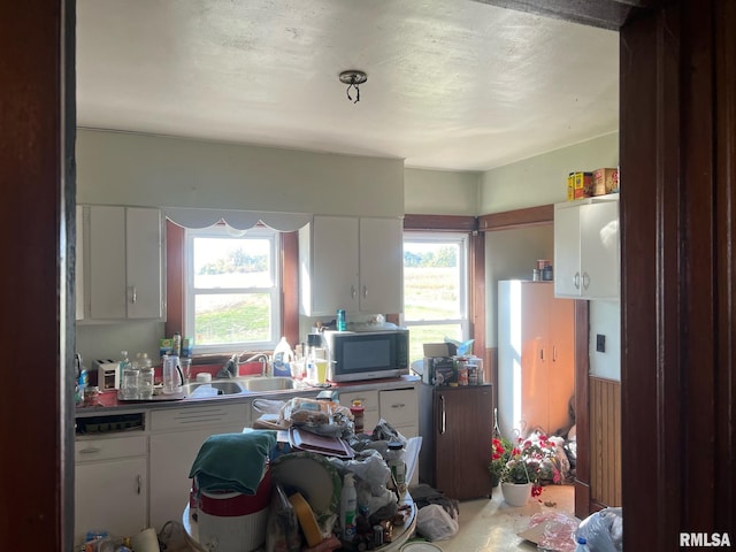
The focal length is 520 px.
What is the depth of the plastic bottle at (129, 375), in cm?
332.4
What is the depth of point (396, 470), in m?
2.023
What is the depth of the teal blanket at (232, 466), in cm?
163.4
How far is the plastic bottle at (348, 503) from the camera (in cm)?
171.9
